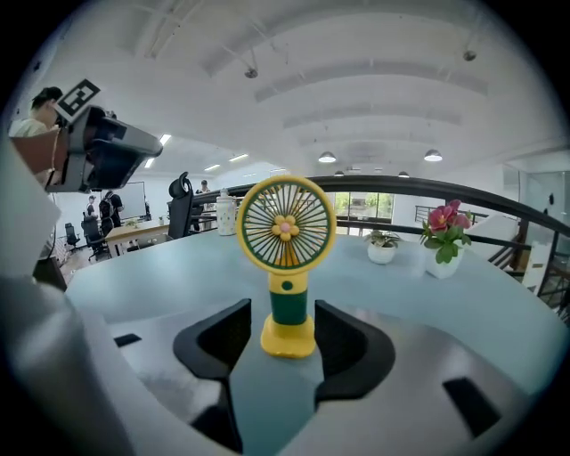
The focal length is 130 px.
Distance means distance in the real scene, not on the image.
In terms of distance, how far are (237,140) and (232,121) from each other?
1.372ft

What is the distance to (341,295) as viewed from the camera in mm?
186

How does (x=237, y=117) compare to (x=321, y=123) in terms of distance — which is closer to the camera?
(x=237, y=117)

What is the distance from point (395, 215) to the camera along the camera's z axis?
5.26 metres

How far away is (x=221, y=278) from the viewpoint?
23.5 cm

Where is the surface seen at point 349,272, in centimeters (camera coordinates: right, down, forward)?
(12.9, 8.1, 24.8)

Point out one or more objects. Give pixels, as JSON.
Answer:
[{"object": "fan", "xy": [285, 227]}]

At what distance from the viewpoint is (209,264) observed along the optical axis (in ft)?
0.96

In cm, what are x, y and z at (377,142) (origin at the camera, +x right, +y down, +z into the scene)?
(326.3, -314.1, 370.9)

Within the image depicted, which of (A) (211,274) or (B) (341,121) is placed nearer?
(A) (211,274)

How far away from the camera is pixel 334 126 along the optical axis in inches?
136.24

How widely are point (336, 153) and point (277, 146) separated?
108.04 inches

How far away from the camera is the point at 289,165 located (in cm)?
457.3

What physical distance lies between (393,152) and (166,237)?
668.4cm

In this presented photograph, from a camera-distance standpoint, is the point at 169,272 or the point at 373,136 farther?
the point at 373,136

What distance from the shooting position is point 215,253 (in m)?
0.36

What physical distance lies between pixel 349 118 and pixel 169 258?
15.752 feet

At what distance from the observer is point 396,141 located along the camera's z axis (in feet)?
10.68
